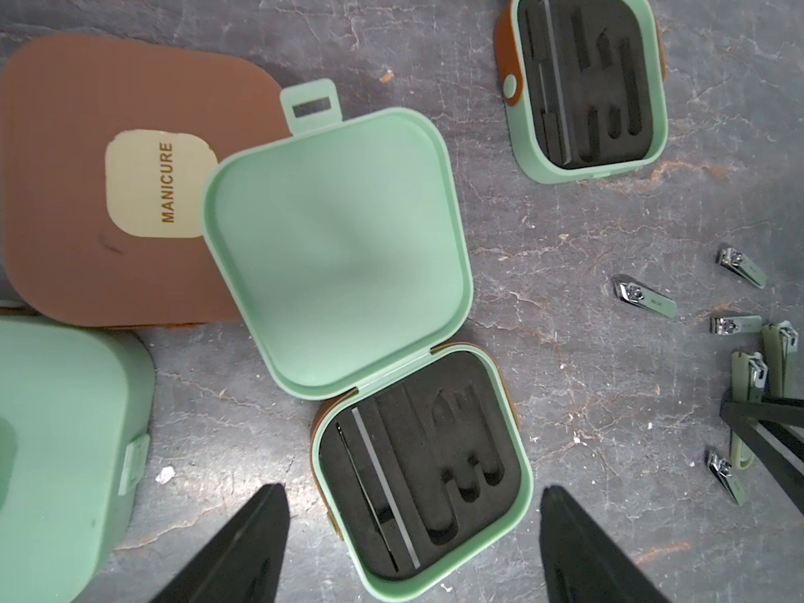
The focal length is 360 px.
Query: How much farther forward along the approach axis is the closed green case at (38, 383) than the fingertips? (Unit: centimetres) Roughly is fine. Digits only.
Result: 4
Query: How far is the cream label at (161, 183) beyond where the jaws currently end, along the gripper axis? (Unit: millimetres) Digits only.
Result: 87
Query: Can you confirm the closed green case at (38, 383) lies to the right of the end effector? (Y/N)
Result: N
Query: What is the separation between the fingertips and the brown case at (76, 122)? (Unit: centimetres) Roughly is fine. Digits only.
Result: 18
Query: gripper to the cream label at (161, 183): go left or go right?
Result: left
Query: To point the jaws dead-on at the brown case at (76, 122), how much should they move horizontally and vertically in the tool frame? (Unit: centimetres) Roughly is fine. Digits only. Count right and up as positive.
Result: [-13, 9]
